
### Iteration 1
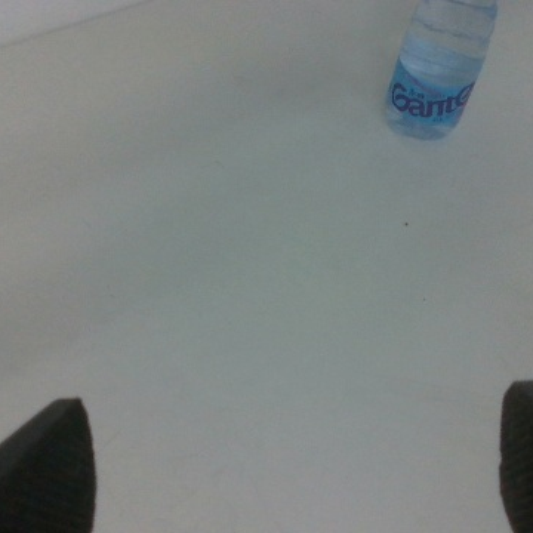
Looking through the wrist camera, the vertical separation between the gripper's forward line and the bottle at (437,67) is thirty-two millimetres up.

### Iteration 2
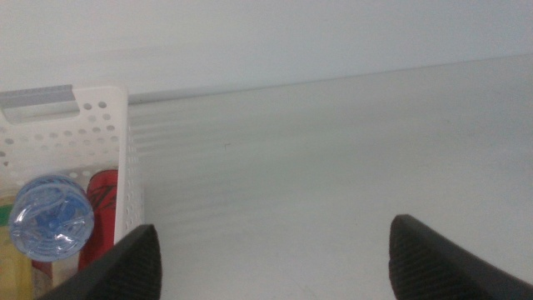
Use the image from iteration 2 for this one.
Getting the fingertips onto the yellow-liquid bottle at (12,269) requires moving two hundred twenty-one millimetres left, one hundred thirty-eight millimetres down and one hundred sixty-five millimetres forward.
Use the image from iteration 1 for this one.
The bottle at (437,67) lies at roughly four hundred ninety-five millimetres from the camera.
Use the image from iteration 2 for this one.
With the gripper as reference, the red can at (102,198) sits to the left.
